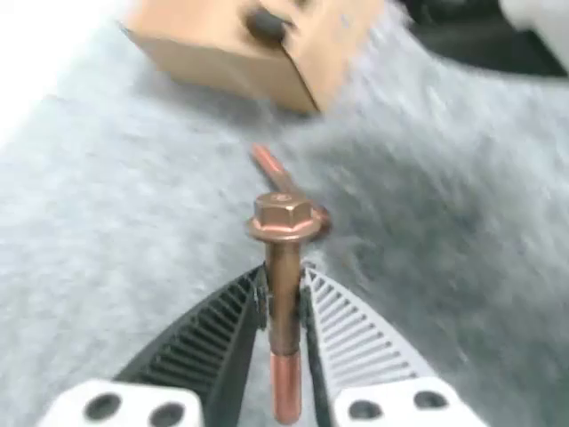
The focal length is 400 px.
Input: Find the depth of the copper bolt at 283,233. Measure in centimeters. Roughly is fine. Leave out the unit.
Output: 11
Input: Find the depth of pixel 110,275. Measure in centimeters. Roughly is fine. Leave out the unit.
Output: 27
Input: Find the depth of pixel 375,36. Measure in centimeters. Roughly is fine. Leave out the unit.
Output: 26
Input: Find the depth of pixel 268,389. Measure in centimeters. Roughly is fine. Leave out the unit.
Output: 20
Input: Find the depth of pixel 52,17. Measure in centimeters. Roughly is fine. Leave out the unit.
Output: 38
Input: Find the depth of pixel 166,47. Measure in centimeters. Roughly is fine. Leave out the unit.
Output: 27
